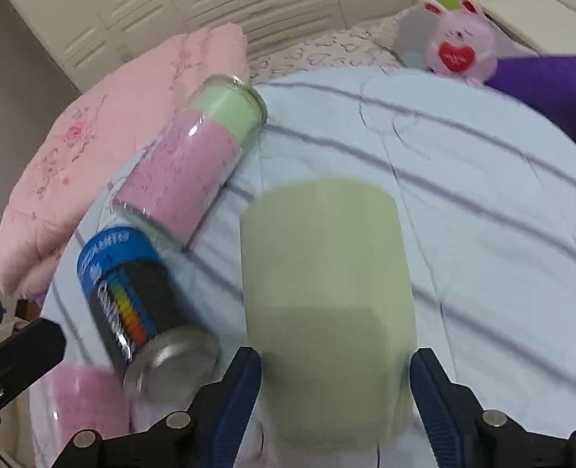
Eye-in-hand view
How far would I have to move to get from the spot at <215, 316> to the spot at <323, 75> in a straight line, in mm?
roughly 246 millimetres
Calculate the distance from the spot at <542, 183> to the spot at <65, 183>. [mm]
roughly 987 millimetres
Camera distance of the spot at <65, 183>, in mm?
roughly 769 millimetres
